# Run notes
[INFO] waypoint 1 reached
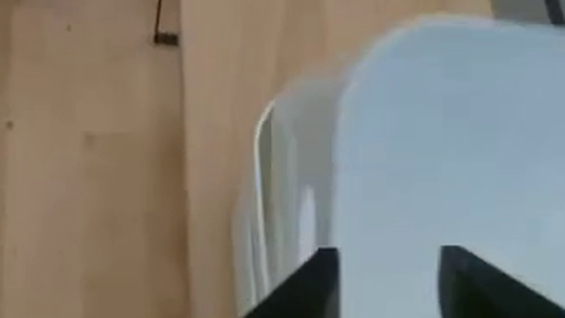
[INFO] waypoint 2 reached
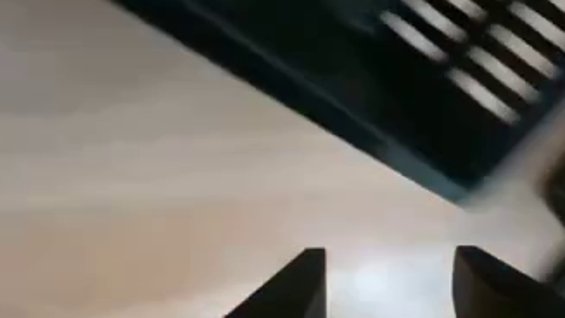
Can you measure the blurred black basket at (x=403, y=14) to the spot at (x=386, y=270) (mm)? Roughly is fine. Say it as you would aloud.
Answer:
One hundred fifty millimetres
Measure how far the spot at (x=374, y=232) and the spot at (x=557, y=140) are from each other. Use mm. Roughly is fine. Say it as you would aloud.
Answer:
One hundred twenty-three millimetres
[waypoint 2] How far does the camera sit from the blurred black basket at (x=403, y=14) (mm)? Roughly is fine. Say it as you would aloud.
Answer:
One hundred forty-four millimetres
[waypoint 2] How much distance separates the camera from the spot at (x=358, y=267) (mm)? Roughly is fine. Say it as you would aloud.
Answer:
Two hundred forty-three millimetres
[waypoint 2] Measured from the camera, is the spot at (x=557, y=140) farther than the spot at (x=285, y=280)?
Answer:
Yep
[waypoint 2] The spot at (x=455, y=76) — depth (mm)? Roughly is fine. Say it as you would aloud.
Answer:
One hundred thirty-seven millimetres
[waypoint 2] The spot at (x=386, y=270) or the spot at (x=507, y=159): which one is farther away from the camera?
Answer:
The spot at (x=386, y=270)
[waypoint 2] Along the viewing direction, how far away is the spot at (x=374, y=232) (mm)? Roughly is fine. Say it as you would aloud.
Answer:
Two hundred thirty millimetres
